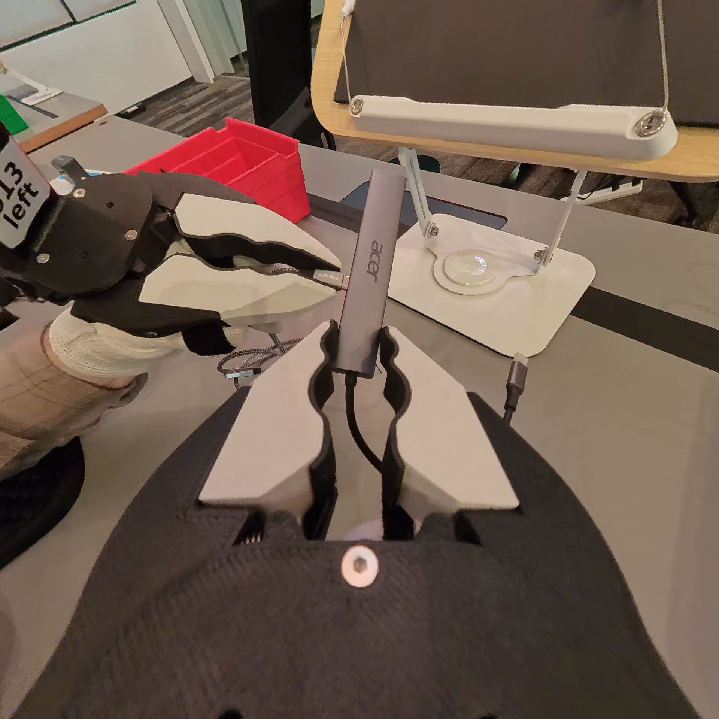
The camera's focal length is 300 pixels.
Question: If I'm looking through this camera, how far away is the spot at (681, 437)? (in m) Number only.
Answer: 0.233

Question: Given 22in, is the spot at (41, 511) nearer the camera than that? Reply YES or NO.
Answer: YES

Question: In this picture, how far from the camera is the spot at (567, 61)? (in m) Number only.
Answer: 0.181

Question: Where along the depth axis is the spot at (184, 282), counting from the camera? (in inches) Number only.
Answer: 5.7

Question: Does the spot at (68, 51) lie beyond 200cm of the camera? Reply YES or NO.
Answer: YES

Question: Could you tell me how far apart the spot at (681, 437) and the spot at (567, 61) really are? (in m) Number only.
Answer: 0.274

